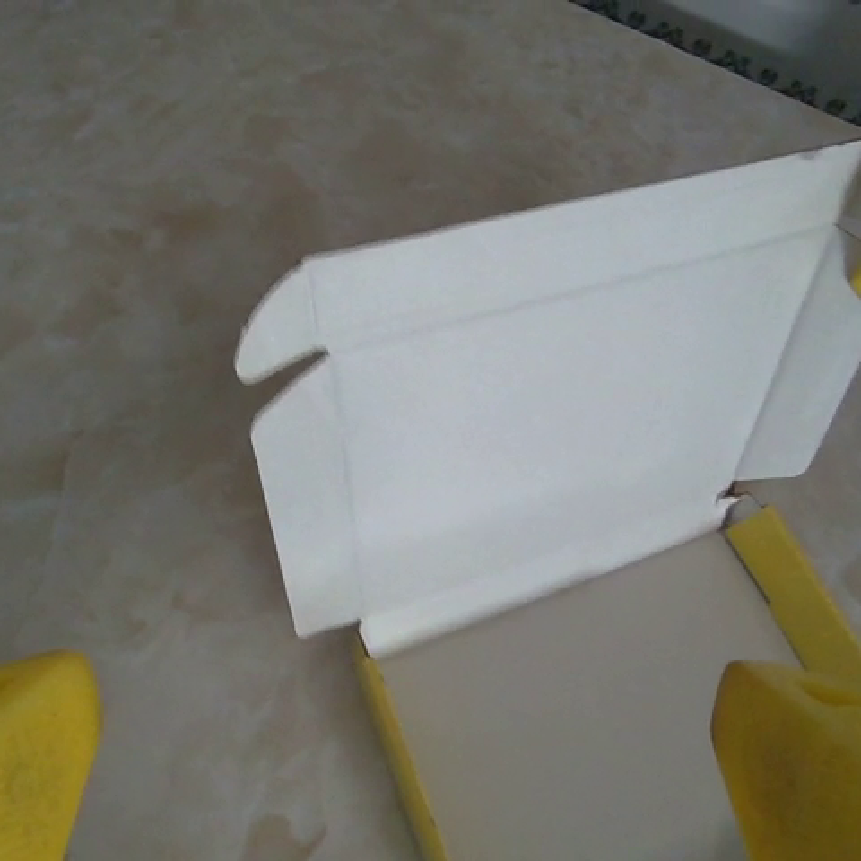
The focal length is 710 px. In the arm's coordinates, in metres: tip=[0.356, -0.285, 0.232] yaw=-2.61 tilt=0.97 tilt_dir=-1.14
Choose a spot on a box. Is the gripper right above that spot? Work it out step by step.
Box: pixel (555, 404)
Where the gripper would land: (331, 781)
Offset right in the picture ~ 0.067 m
Offset up in the picture ~ 0.115 m
Picture right, in the arm's axes = (cos(yaw), sin(yaw)) = (cos(-2.61), sin(-2.61)) = (-0.862, -0.507)
Picture up, in the arm's axes = (-sin(yaw), cos(yaw)) = (0.507, -0.862)
Move = offset right * picture right + offset up * picture up = 0.067 * (-0.862, -0.507) + 0.115 * (0.507, -0.862) = (0.001, -0.133) m
Goal = tip + move = (0.356, -0.285) + (0.001, -0.133) = (0.357, -0.418) m
Length of the move = sqrt(0.001**2 + (-0.133)**2) = 0.133 m
Lined up (within 0.02 m)? 0.133 >= 0.02, so no
